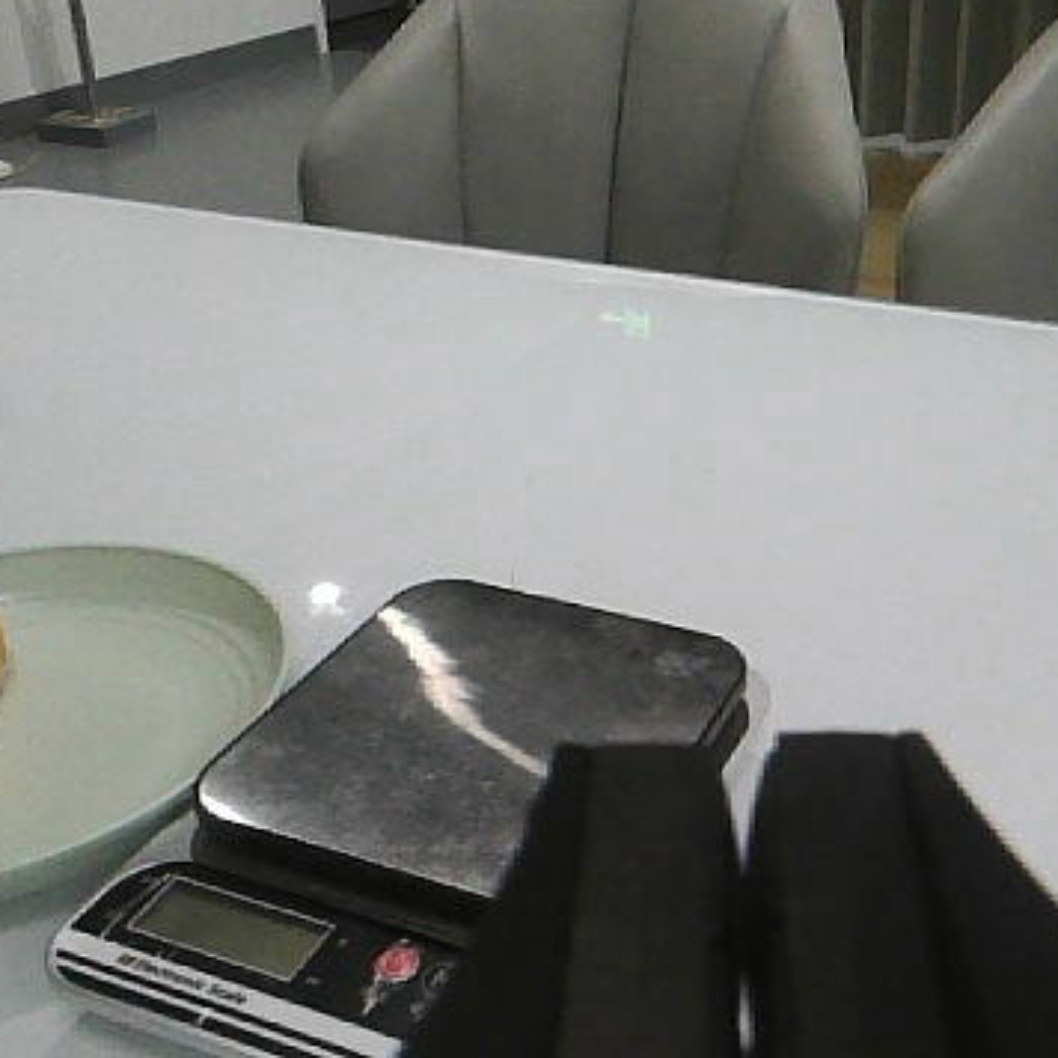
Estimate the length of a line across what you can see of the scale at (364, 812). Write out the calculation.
Actual size ≈ 19.8 cm
Opposite edges: (173, 1035), (622, 615)
Apparent size = √((622 - 173)² + (1035 - 615)²) = 615 px
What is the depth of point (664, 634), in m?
0.511
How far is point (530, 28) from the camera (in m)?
1.267
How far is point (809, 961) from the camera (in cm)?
8.9
